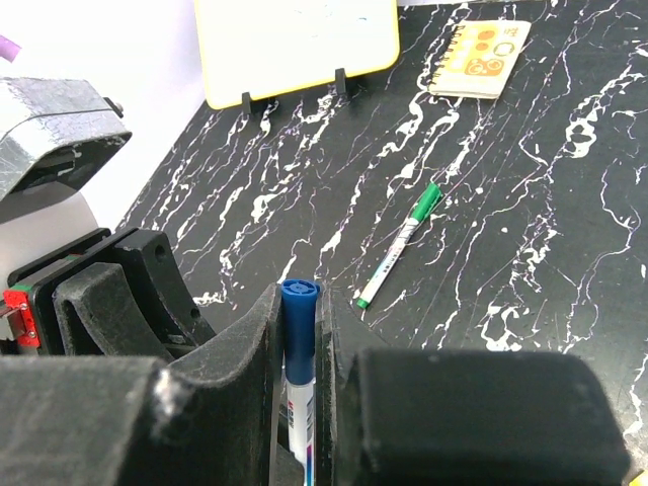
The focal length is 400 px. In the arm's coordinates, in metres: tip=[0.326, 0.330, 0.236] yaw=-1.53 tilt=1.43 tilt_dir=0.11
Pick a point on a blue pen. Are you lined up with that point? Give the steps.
Blue pen: pixel (300, 294)
Where the gripper would land, going straight down: (437, 389)
Gap right in the picture ≈ 0.010 m (measured in the arm's xy plane; from this camera angle, the point appears left of the landing spot)
Gap up in the picture ≈ -0.009 m (measured in the arm's xy plane; from this camera angle, the point appears above the landing spot)
Picture right, in the arm's axes = (cos(yaw), sin(yaw)) = (cos(-1.53), sin(-1.53)) = (0.041, -0.999)
Picture up, in the arm's axes = (-sin(yaw), cos(yaw)) = (0.999, 0.041)
Move = gap right × picture right + gap up × picture up = 0.010 × (0.041, -0.999) + (-0.009) × (0.999, 0.041) = (-0.009, -0.010) m
Goal = tip + move = (0.326, 0.330) + (-0.009, -0.010) = (0.317, 0.320) m
Distance to move = √((-0.009)² + (-0.010)²) = 0.013 m
Lined up (within 0.02 m)? 0.013 < 0.02, so yes
